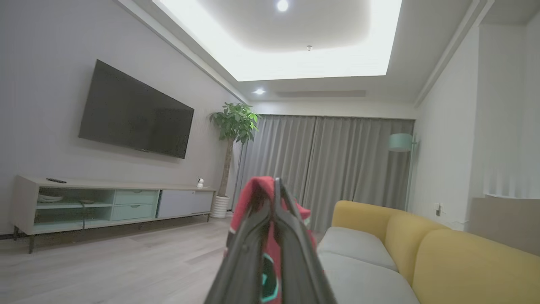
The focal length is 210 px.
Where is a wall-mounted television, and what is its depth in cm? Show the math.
Position in the image: (135, 112)
Opposite edges: (87, 98), (191, 120)
Apparent size = √((191 - 87)² + (120 - 98)²) = 106 px
Actual size ≈ 120.4 cm
Depth = focal length × actual size / apparent size = 210 × 120.4 / 106 = 238.5 cm
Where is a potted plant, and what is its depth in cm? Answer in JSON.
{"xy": [234, 122], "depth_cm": 341.5}
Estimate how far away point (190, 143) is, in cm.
301.1
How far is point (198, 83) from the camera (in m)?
3.054
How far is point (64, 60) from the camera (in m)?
1.646
